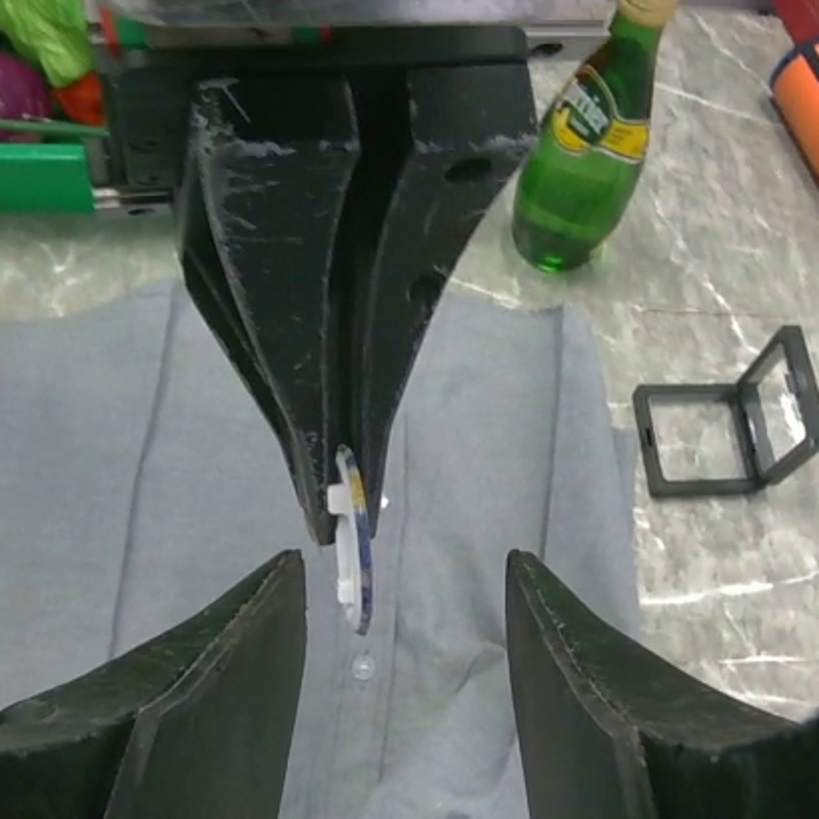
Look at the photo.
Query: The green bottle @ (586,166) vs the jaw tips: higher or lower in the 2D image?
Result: higher
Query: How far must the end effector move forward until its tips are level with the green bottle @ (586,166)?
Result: about 13 in
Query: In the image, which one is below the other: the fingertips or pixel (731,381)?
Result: the fingertips
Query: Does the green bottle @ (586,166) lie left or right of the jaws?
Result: right
